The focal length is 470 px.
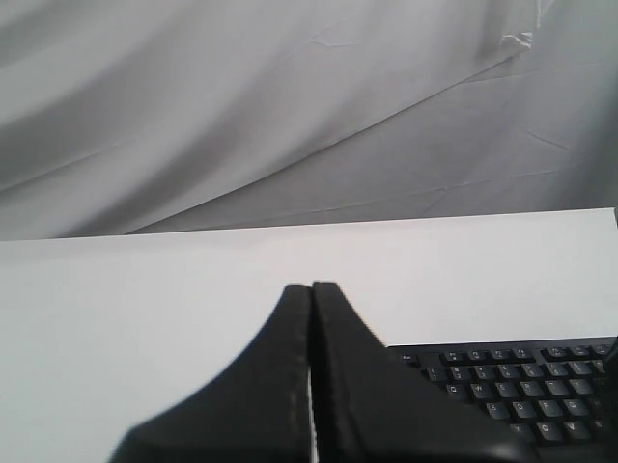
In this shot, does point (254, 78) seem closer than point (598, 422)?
No

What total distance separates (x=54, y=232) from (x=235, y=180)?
31.1 cm

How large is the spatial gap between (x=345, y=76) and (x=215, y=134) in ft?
0.691

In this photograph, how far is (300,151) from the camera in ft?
2.362

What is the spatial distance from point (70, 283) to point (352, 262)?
0.826ft

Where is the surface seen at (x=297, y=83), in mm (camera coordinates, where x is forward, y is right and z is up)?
(670, -13, 179)

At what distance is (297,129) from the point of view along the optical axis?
0.703 metres

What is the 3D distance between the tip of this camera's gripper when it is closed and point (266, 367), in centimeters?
4.5

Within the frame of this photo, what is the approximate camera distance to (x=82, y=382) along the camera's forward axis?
0.330 meters

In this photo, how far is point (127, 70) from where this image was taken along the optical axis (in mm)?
672

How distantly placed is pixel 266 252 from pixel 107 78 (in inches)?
16.14

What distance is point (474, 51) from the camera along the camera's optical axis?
2.127 feet

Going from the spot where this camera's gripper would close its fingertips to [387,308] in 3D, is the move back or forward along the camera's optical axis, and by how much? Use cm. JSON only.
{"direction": "forward", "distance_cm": 23.1}

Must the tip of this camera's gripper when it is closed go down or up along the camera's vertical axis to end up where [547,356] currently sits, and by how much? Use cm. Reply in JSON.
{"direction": "down", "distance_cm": 5.0}

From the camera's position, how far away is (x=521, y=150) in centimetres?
71.7

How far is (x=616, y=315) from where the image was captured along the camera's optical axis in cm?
31.6

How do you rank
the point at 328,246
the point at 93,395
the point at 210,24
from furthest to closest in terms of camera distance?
1. the point at 210,24
2. the point at 328,246
3. the point at 93,395

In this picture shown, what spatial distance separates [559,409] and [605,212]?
238mm

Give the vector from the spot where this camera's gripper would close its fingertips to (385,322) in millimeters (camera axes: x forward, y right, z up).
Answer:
(219, 54, -48)

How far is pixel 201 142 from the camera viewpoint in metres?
0.723

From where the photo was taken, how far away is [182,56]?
0.662 metres

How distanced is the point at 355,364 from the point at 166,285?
0.360m

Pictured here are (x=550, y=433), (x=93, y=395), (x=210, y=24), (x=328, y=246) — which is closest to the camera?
(x=550, y=433)

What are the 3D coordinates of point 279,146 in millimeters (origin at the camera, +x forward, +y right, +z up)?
(717, -42, 97)

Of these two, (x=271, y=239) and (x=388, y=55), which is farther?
(x=388, y=55)

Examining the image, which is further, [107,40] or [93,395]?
[107,40]

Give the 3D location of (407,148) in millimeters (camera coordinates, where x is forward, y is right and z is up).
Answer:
(714, 151, 93)
